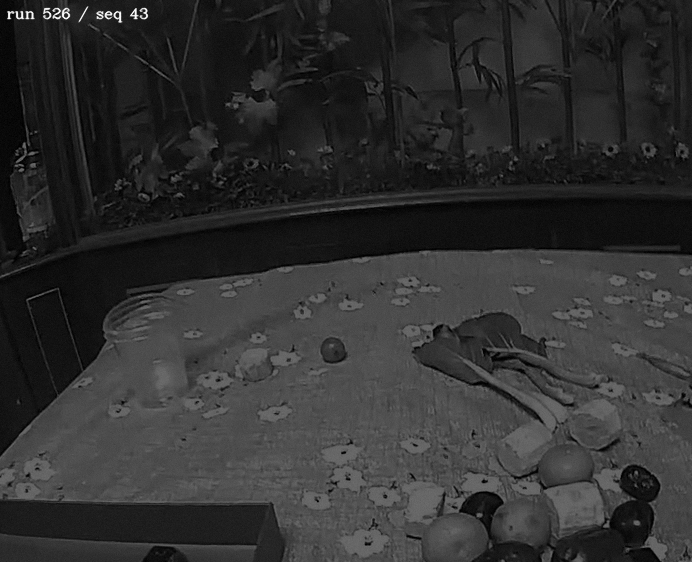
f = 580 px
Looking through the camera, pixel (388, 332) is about five hundred ninety-one millimetres away.
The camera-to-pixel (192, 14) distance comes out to one thousand three hundred fifty-one millimetres.
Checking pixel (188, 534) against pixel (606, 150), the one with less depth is pixel (188, 534).
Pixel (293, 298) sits seven hundred twelve millimetres from the camera.
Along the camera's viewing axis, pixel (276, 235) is one thousand four hundred forty millimetres out.
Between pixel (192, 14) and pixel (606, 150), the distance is one thousand one hundred thirty-two millimetres.
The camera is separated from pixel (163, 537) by three hundred eighteen millimetres.
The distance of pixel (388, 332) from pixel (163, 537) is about three hundred thirty-two millimetres.
